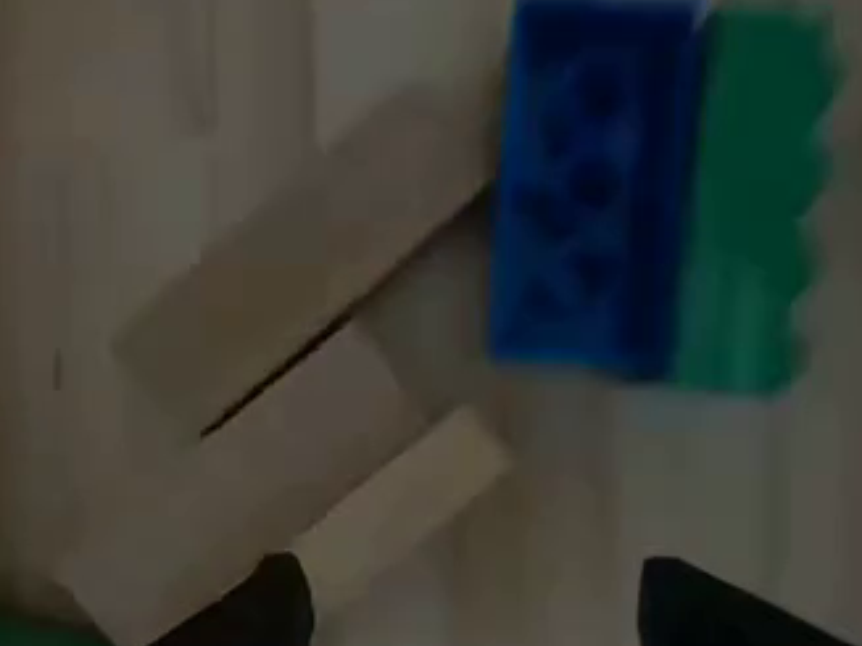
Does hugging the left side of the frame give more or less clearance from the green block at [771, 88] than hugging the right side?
more
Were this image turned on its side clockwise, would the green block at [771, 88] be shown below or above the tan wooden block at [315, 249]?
below
